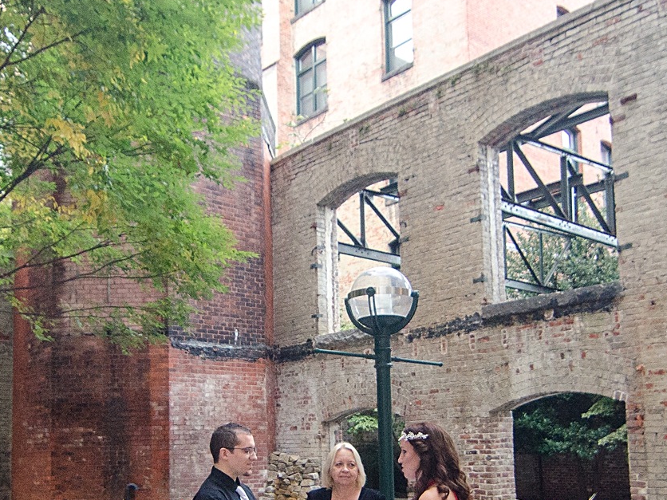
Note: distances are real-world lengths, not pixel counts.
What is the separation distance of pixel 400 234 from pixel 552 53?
316 cm

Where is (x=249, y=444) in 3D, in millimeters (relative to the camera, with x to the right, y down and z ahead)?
(-385, 895, 3614)

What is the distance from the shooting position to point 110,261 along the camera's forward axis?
33.4 feet

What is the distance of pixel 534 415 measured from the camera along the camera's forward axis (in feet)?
60.6

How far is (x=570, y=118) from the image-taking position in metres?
12.4

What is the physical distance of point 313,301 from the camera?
13.2 metres

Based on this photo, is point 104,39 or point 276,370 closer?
point 104,39

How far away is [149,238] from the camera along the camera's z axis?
9.46 metres

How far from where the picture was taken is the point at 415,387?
1142cm

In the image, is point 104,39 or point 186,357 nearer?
point 104,39

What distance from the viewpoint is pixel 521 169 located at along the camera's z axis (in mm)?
21168

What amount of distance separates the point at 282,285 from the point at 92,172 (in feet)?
18.4

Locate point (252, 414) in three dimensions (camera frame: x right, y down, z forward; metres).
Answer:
(-1.33, 2.72, 13.05)

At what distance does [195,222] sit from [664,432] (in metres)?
5.95

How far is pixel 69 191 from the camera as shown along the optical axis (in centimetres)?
1021

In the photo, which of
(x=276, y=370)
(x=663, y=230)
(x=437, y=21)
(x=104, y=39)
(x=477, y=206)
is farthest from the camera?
(x=437, y=21)

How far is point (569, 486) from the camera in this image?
1877cm

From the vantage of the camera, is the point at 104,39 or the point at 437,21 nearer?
the point at 104,39

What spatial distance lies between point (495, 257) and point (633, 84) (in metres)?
2.71

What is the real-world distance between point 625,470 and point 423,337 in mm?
9395

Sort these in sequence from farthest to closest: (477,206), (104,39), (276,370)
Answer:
(276,370)
(477,206)
(104,39)

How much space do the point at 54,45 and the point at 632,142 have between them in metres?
6.28

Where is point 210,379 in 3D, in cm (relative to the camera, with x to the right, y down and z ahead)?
(-194, 206, 1257)
